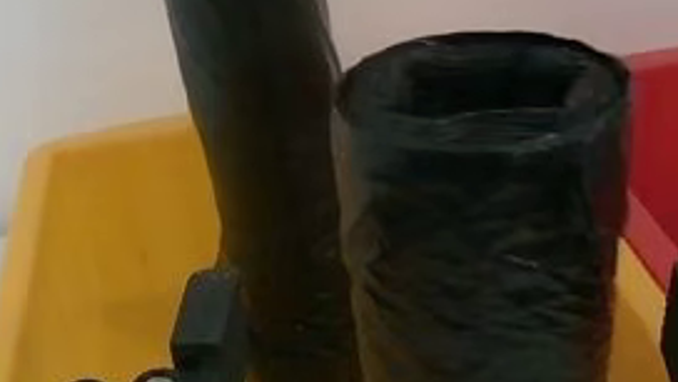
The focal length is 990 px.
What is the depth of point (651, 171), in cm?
39.6
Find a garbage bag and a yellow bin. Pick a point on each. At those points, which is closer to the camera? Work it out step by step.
Garbage bag: at (479, 143), depth ≈ 13.0 cm
Yellow bin: at (113, 225), depth ≈ 35.6 cm
Compare the depths: 13.0 < 35.6
Closer: garbage bag
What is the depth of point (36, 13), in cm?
39.1
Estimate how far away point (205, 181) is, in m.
0.36
